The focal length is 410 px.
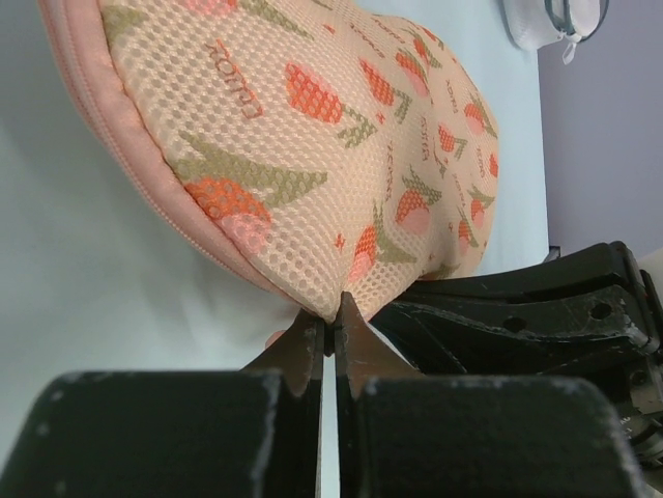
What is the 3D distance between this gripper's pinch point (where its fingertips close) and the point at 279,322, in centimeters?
7.4

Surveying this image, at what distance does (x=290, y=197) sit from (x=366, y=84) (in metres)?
0.068

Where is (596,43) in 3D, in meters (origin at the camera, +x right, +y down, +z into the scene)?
(0.350, -0.281, 0.535)

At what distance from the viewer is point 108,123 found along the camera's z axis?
9.3 centimetres

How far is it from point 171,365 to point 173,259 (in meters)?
0.045

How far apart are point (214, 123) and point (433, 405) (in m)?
0.094

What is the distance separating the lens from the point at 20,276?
0.132 meters

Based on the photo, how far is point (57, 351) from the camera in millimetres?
140

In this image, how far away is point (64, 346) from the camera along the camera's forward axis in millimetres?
142

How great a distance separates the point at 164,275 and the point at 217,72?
0.298ft

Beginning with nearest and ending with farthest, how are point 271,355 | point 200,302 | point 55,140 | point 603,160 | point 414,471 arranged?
1. point 414,471
2. point 271,355
3. point 55,140
4. point 200,302
5. point 603,160

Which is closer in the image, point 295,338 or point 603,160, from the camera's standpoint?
point 295,338

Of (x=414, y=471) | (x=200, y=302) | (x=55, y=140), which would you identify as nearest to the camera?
(x=414, y=471)

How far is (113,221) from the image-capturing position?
0.151 m

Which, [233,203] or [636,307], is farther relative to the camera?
[636,307]

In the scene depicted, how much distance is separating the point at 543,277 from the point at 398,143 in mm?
91

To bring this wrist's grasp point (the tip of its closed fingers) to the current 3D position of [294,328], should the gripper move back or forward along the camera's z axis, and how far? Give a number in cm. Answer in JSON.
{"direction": "back", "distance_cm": 4.4}

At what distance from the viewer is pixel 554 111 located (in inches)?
23.28

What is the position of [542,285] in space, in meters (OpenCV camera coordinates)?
(0.095, 0.014, 0.184)

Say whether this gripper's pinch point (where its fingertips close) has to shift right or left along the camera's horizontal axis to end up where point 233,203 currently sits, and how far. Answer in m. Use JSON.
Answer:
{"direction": "left", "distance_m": 0.024}

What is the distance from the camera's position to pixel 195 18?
4.19 inches

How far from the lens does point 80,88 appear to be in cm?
9.1

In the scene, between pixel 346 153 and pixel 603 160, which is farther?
pixel 603 160

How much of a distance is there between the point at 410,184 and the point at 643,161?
0.544 metres

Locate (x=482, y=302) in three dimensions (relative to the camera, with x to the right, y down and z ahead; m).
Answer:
(0.069, 0.022, 0.188)

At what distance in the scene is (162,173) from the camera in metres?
0.097

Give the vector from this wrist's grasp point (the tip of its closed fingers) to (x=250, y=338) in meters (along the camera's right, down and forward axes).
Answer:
(-0.040, 0.024, 0.052)
